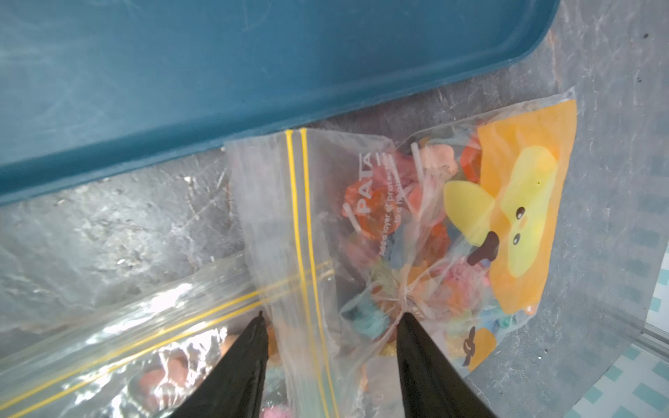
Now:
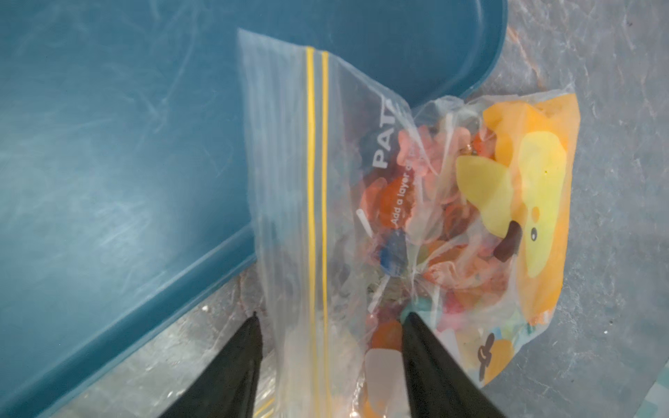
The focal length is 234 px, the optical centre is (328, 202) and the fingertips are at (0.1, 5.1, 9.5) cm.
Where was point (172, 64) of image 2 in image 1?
out of view
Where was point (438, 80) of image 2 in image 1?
[479, 44]
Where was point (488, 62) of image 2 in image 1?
[528, 46]
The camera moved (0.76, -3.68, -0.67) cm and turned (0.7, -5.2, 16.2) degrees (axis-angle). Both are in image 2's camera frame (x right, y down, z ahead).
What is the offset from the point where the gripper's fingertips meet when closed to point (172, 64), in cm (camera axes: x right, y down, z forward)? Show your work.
In image 1: out of view, so can't triangulate
Estimated depth ~ 8.4 cm
Right of the camera ~ -5.6 cm
Down from the camera ~ -4.6 cm
From the fingertips = (right, down, depth) - fingertips = (-5.6, -4.6, 8.4) - (0.1, 5.1, 9.5) = (-5.7, -9.7, -1.1) cm
If I closed now, would that point be between the fingertips? no
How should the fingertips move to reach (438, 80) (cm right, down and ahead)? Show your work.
In image 1: (479, 44)
Lens distortion: small
Corrected for the turn = (479, 44) rotated by (-0.7, 5.2, -16.2) degrees = (455, -1)
Shift in y = -1 - 80 = -81 px
Pixels from centre = -1 - 202 = -203 px
Depth = (focal length * move down - pixels from centre * move ahead) / shift = (234 * (-3.68) - (-203) * (-0.67)) / (-81) = (-861.12 - 136.01) / (-81) = -997.13 / (-81) = 12.3 cm
Right of the camera ~ 5.7 cm
Down from the camera ~ -6.0 cm
From the fingertips = (right, down, depth) - fingertips = (5.7, -6.0, 12.3) - (0.1, 5.1, 9.5) = (5.6, -11.1, 2.8) cm
If I closed now, would that point be between the fingertips? no
